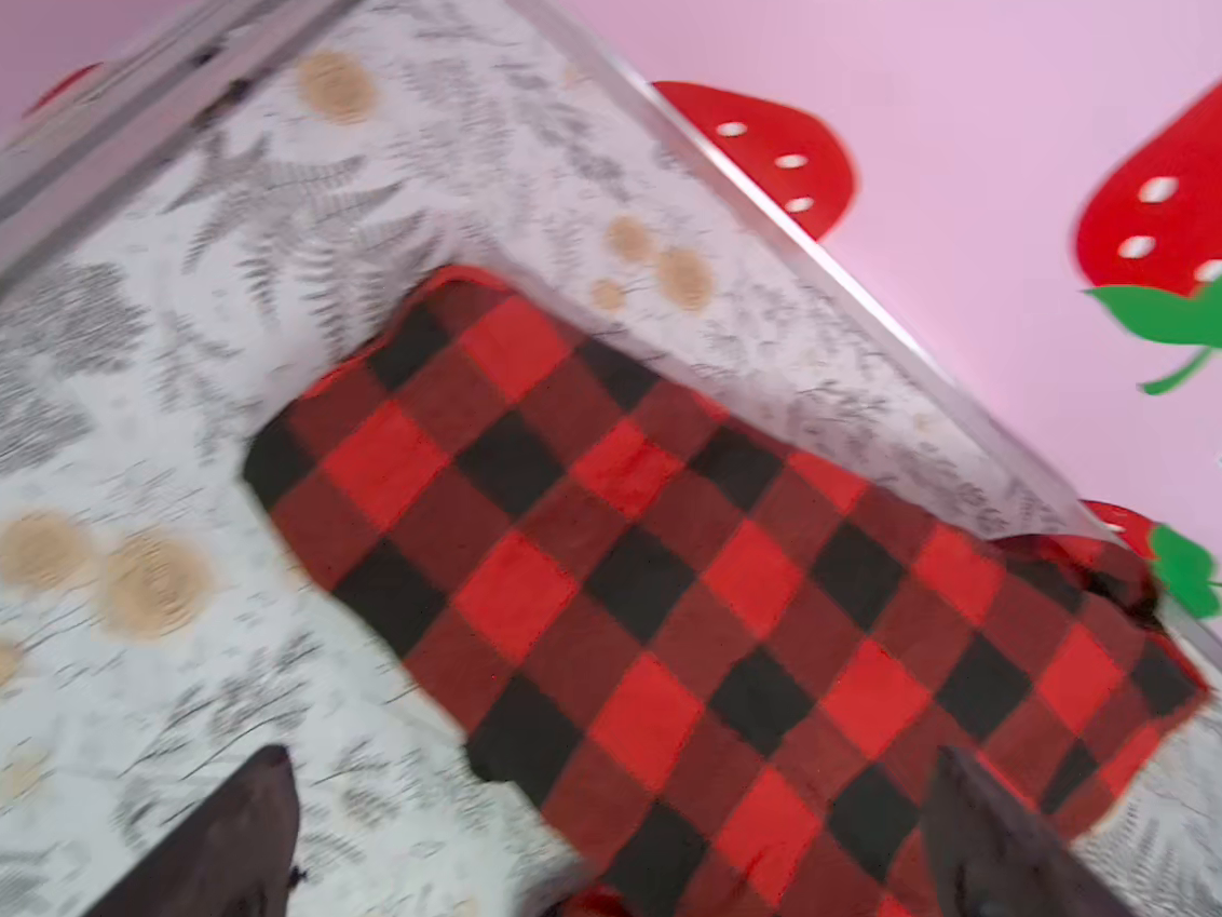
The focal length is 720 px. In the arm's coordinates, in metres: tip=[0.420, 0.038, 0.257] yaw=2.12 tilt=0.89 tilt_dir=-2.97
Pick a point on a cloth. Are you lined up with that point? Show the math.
Cloth: pixel (711, 643)
Going straight down, the gripper lands at: (363, 695)
Error right in the image ≈ 0.147 m
Error up in the image ≈ 0.019 m
Image right, in the arm's axes = (cos(yaw), sin(yaw)) = (cos(2.12), sin(2.12)) = (-0.522, 0.853)
Image up, in the arm's axes = (-sin(yaw), cos(yaw)) = (-0.853, -0.522)
Move = error right × image right + error up × image up = 0.147 × (-0.522, 0.853) + 0.019 × (-0.853, -0.522) = (-0.093, 0.115) m
Goal = tip + move = (0.420, 0.038) + (-0.093, 0.115) = (0.327, 0.153) m
Length of the move = √((-0.093)² + 0.115²) = 0.148 m
Lined up (within 0.02 m)? 0.148 ≥ 0.02, so no
